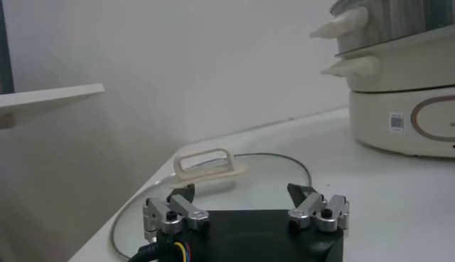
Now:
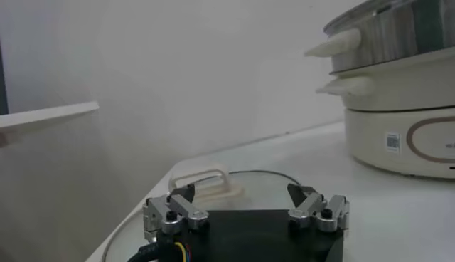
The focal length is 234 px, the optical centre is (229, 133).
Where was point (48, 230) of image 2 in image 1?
[55, 212]
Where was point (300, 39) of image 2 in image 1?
[305, 23]
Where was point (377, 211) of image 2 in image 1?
[379, 188]
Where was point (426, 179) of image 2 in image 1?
[429, 159]
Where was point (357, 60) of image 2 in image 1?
[364, 39]
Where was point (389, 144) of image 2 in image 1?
[393, 125]
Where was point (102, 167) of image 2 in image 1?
[106, 151]
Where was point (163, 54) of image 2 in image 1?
[166, 38]
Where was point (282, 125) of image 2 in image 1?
[285, 111]
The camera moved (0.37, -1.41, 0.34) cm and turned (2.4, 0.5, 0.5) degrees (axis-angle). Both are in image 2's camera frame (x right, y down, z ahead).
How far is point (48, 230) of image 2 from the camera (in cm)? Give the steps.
Match in image 1: (55, 212)
Lens distortion: small
Corrected for the turn = (55, 212) rotated by (-2.4, -0.5, -0.5) degrees = (50, 225)
Shift in y = 225 - 230 = -5 px, too small to triangulate
Depth: about 82.8 cm
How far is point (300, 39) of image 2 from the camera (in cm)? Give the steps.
Match in image 1: (305, 23)
Lens distortion: small
Corrected for the turn = (305, 23) rotated by (-2.4, -0.5, -0.5) degrees = (300, 34)
Shift in y = 34 - 39 = -5 px, too small to triangulate
Depth: about 63.0 cm
